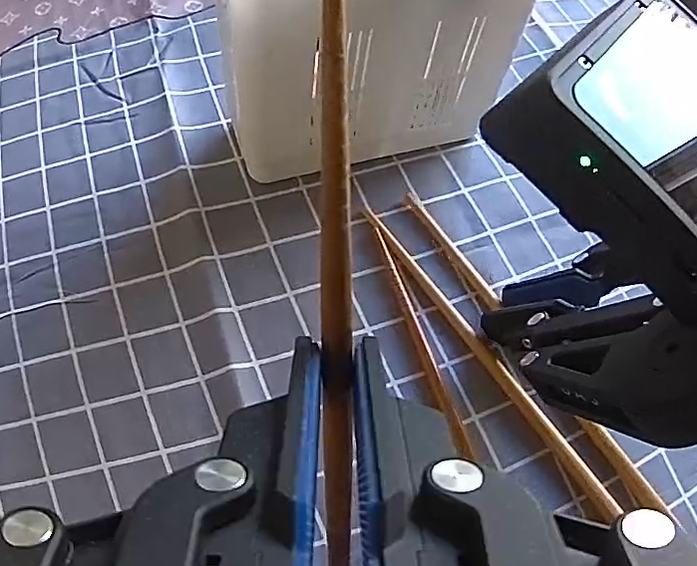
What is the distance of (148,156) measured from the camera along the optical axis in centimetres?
30.6

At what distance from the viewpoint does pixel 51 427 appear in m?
0.24

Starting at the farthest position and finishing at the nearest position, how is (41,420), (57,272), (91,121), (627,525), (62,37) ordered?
(62,37), (91,121), (57,272), (41,420), (627,525)

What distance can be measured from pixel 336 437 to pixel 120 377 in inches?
6.24

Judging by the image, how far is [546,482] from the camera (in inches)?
9.79

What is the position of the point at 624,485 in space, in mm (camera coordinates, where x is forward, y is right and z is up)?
(250, 125, -96)

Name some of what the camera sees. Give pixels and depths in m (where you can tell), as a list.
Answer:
- brown chopstick (334,153)
- white utensil holder (389,4): 0.217 m
- grey checked cloth (20,253): 0.274 m

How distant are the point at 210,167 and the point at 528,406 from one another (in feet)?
0.64

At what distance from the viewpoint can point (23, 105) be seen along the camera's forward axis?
315mm

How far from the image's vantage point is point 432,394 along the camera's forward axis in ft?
0.86

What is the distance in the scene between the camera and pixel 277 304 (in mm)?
277

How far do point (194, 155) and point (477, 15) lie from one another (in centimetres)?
16.0

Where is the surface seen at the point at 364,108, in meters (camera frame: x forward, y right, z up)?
(0.271, 0.007, 0.079)

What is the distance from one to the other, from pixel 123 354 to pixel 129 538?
20.3 cm

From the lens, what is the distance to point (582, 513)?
24.4 cm

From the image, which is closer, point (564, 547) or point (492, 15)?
point (564, 547)

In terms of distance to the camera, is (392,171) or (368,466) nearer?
(368,466)

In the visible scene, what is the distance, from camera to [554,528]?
72mm
